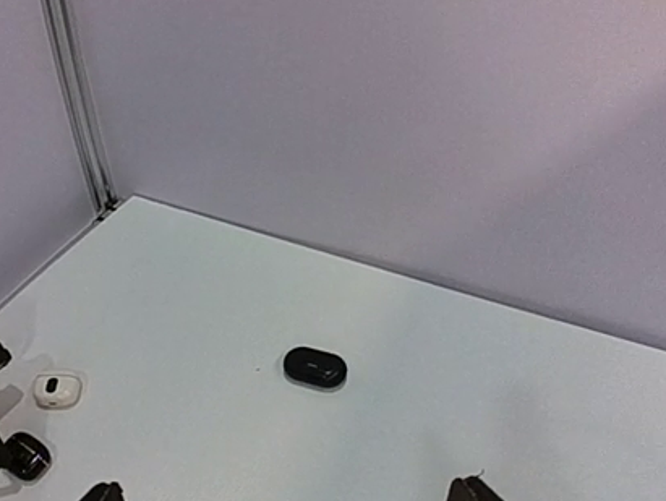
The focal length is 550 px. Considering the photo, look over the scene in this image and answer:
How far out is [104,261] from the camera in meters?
0.710

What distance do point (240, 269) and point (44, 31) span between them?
0.435 meters

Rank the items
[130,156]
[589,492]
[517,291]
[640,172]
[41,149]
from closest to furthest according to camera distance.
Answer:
[589,492] → [640,172] → [517,291] → [41,149] → [130,156]

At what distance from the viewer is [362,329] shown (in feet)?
2.052

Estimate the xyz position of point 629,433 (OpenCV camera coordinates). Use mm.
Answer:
(314, 192, 505)

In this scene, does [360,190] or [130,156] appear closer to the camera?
[360,190]

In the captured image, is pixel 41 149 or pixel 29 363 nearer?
pixel 29 363

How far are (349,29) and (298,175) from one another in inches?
8.11

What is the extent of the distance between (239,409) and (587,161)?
43.0cm

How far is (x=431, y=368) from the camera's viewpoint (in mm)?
583

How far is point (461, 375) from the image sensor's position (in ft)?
1.887

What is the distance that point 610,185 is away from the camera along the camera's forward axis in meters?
0.517

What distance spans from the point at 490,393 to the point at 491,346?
0.067 m

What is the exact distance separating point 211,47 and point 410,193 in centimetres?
28.9

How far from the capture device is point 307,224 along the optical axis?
0.722m

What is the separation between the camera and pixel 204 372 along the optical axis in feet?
1.887

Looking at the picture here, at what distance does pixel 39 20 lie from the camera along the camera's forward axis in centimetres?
63.9

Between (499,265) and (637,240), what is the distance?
0.166 meters

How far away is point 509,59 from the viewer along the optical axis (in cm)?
48.4

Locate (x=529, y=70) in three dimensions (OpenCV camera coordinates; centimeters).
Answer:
(18.8, -16.7, 48.3)

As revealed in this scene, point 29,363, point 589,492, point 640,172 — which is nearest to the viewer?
point 589,492

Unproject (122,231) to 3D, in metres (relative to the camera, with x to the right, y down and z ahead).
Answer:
(-0.306, -0.027, 0.765)

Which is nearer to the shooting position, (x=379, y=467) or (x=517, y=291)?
(x=379, y=467)
